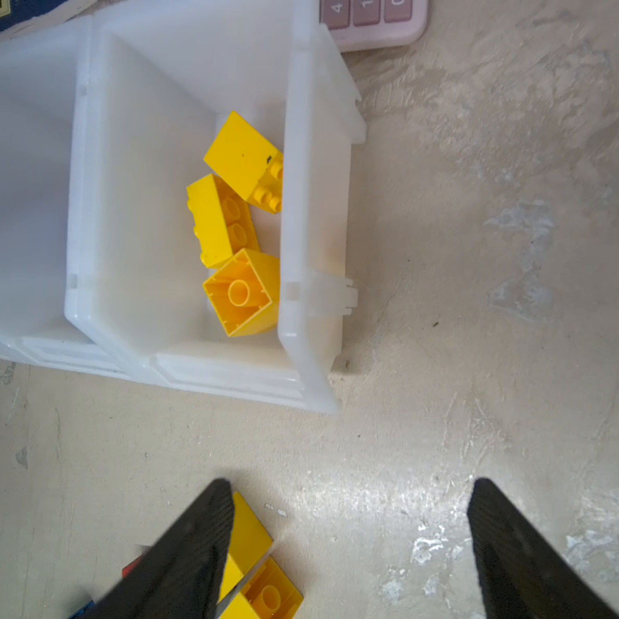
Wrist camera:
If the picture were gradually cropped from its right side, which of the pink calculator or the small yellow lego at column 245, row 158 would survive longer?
the small yellow lego

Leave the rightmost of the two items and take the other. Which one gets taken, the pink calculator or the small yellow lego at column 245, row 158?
the small yellow lego

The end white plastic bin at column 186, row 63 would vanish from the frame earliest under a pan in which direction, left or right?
right

